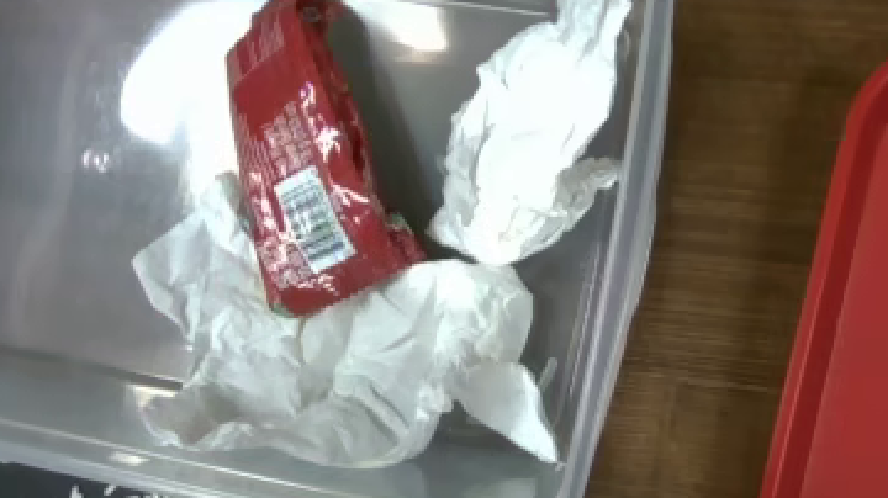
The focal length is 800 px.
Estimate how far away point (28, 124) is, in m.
0.325
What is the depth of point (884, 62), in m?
0.266
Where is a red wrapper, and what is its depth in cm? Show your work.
Position in the image: (329, 240)
Edge pixels: (262, 11), (351, 293)
Size in the image = sqrt((351 - 262)^2 + (293 - 11)^2) = 296 px
Real size: about 10.6 cm
Distance from the camera = focal length * real size / size in the image = 800 * 10.6 / 296 = 28.6 cm
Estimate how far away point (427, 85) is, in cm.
30.1
